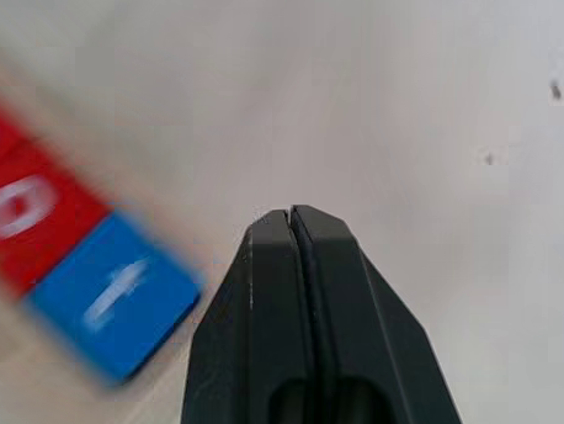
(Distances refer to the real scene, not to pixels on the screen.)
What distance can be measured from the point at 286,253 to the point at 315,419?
0.024m

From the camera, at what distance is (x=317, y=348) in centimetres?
6.3

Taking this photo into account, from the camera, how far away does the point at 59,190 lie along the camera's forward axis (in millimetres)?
124

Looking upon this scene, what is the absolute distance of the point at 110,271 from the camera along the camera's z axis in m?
0.118

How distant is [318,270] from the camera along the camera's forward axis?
0.233 ft

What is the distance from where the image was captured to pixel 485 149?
0.176 m

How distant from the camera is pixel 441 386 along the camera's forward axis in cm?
6.3

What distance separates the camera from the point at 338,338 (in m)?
0.062

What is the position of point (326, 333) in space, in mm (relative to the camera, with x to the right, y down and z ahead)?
(6, 15, 63)

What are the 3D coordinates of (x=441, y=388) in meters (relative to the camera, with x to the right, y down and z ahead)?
(0.020, 0.022, 0.063)

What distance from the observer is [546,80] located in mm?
189

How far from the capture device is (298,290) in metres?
0.069

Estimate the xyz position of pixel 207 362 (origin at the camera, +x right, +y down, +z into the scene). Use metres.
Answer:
(-0.010, 0.021, 0.068)
